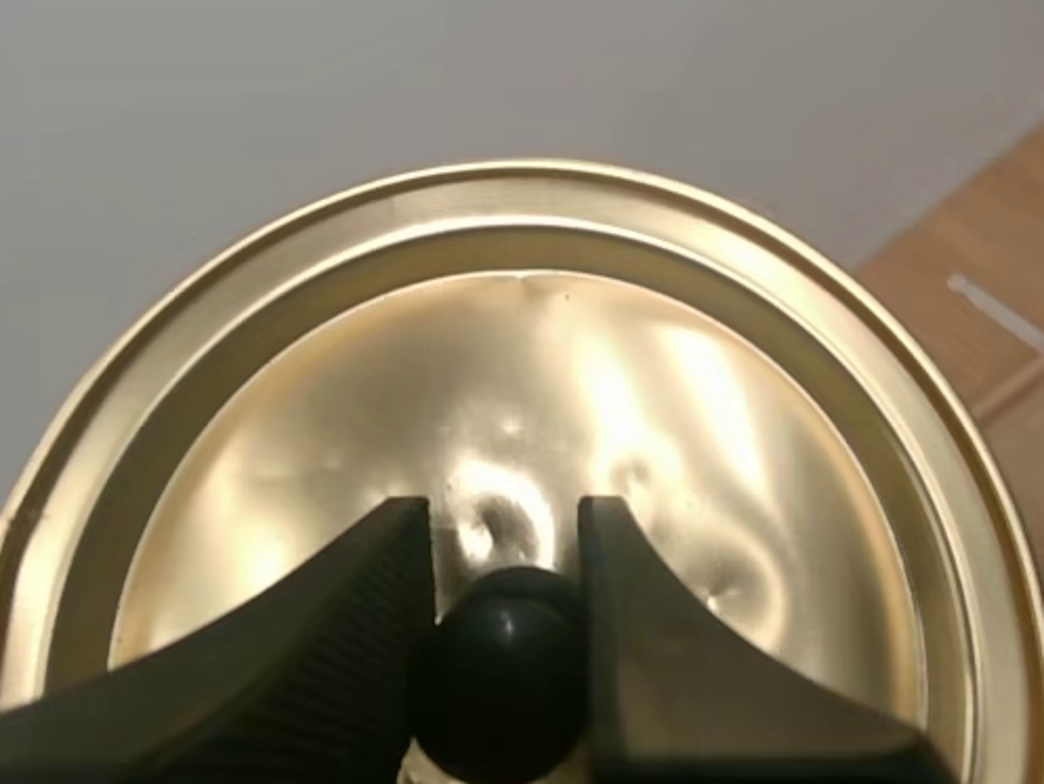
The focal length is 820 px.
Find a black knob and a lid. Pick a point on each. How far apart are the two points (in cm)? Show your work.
Black knob: at (500, 671), depth ≈ 10.8 cm
Lid: at (500, 341), depth ≈ 14.8 cm
Offset in the image plane ≈ 4.2 cm
Depth offset = 14.8 - 10.8 = 4.0 cm
Distance = sqrt(offset in the image plane^2 + depth offset^2) = sqrt(4.2^2 + 4.0^2) = 5.8 cm
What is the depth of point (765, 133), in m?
0.482
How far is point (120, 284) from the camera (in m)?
0.343
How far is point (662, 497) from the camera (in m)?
0.142
